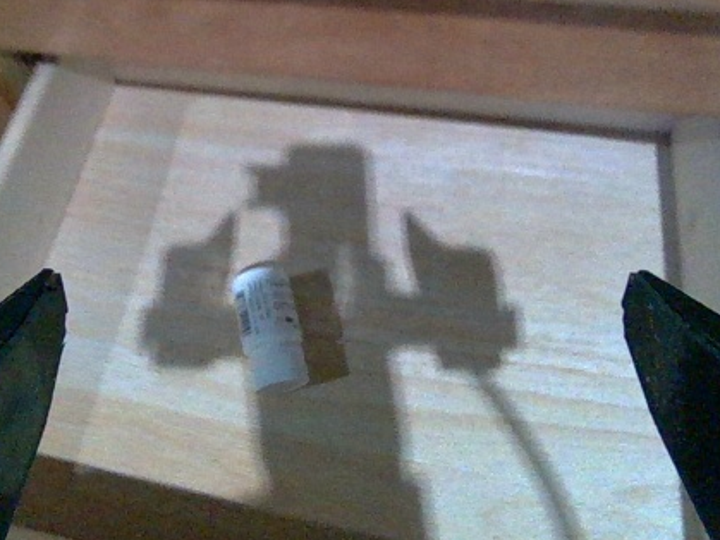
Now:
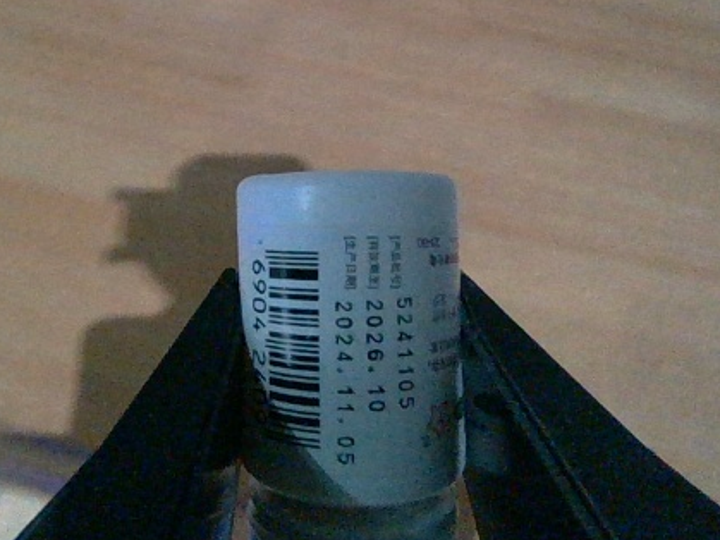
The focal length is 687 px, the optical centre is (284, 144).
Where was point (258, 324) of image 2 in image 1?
moved
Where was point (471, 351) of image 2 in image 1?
on the gripper
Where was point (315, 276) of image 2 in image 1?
moved
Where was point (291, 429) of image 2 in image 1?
moved
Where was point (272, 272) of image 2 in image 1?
moved
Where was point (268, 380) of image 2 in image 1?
moved
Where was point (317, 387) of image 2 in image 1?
moved
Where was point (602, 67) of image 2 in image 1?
out of view
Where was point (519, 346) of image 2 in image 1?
on the gripper
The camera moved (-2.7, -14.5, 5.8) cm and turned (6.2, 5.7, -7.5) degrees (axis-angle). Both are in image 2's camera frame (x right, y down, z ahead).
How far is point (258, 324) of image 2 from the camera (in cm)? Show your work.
Match in image 1: it moved, so can't triangulate
Estimated depth ≈ 8.3 cm
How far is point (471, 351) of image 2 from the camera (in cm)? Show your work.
Match in image 1: it moves with the camera, so can't triangulate
Estimated depth ≈ 8.4 cm
